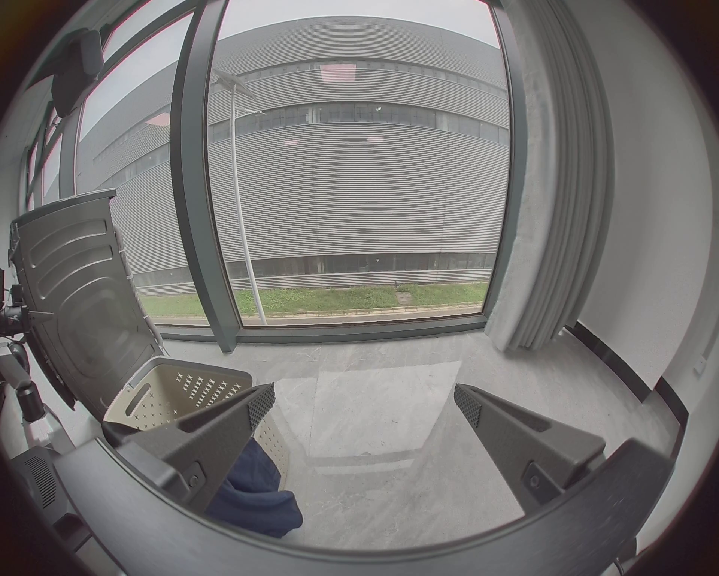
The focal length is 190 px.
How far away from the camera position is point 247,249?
80.9 cm

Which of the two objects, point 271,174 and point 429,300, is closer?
point 271,174

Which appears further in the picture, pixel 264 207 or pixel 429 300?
pixel 429 300

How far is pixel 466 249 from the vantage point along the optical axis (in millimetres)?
900

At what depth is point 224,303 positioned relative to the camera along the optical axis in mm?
834

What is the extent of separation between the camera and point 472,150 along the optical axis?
0.691 meters

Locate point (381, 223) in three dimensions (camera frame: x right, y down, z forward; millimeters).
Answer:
(95, -279, 817)

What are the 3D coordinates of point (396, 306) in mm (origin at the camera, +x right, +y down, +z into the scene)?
(192, 100, 1009)

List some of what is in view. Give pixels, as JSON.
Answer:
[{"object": "window", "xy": [360, 187]}, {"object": "navy garment", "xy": [255, 492]}, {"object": "washing machine", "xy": [83, 300]}, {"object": "cream laundry basket", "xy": [175, 387]}]

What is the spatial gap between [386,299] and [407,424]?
1.902 feet

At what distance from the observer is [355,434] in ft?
1.778

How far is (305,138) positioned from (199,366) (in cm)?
84.2

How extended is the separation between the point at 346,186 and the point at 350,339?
709mm

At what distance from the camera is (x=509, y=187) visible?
2.480ft

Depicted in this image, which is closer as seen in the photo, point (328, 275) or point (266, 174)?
point (266, 174)

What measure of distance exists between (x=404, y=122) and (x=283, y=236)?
70.2cm

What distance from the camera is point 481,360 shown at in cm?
80.4

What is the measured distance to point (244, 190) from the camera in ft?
2.294
